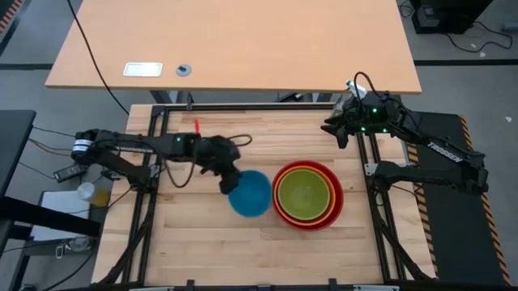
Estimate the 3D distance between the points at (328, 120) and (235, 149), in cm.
32.3
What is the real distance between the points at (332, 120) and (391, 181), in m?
0.310
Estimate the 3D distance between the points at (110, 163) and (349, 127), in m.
0.721
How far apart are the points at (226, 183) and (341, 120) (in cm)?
41.7
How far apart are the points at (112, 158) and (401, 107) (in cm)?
84.4
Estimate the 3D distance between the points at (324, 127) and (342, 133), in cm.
9.7
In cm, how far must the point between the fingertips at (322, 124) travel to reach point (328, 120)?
2.2
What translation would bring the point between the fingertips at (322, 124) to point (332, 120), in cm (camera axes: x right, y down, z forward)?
3.1, -1.0, -0.3
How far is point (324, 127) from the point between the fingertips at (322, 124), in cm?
3.3
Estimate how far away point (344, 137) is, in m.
0.728
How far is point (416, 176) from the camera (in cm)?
82.8
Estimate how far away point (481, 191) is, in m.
0.702
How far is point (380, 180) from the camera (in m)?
0.916
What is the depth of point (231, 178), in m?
0.749
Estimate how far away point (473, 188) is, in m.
0.692
